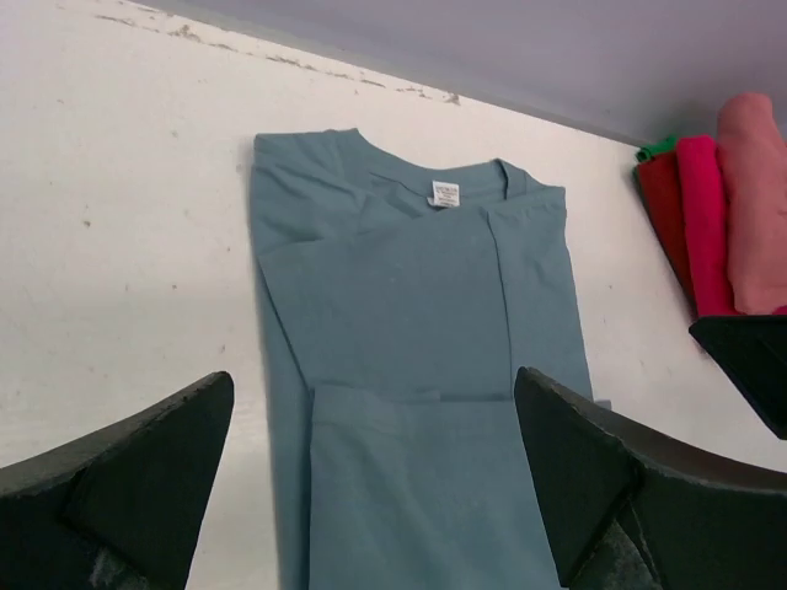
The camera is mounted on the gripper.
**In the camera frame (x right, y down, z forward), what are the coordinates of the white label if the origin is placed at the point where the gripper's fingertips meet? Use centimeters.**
4.4, -11.5, 25.6

